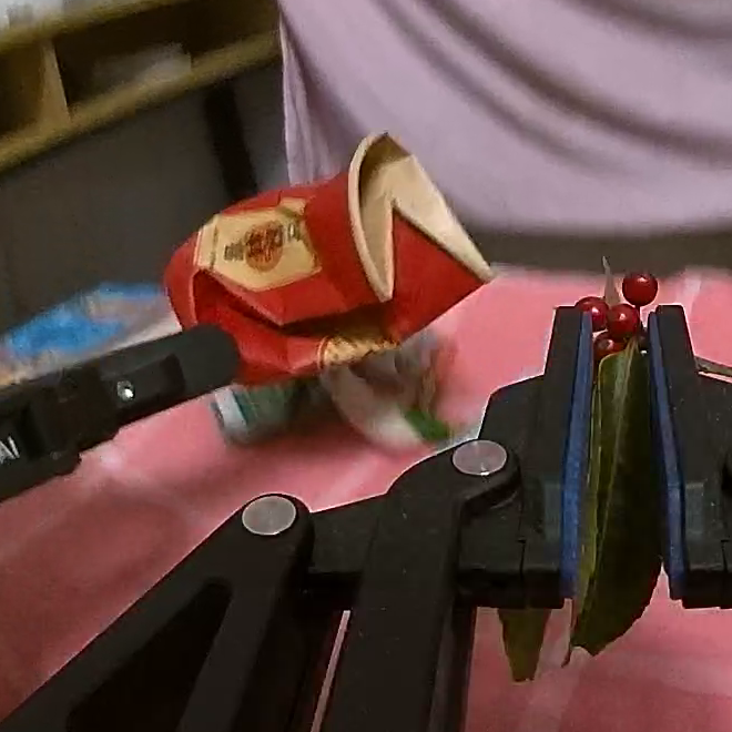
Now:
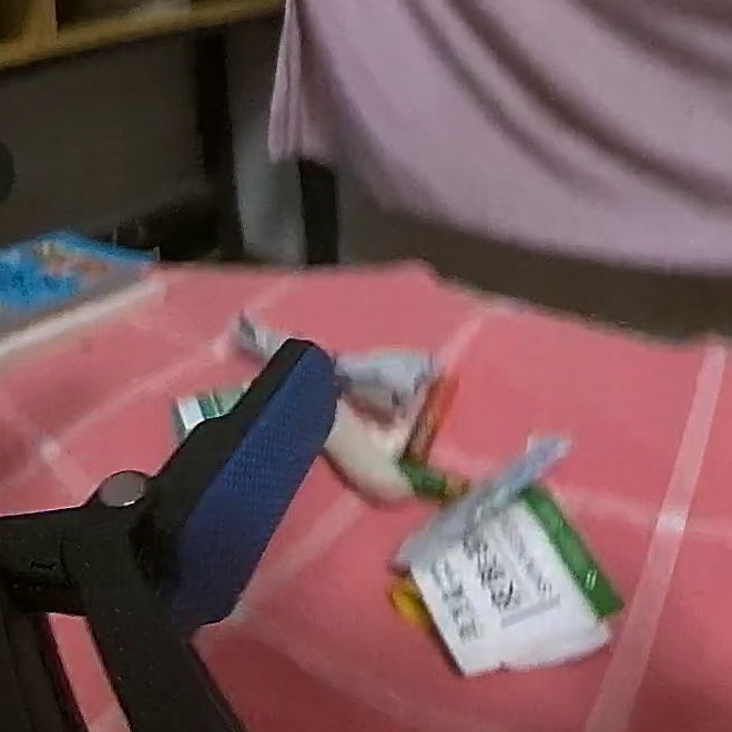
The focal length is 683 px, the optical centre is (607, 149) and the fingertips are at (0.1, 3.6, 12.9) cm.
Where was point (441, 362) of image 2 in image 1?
[442, 331]
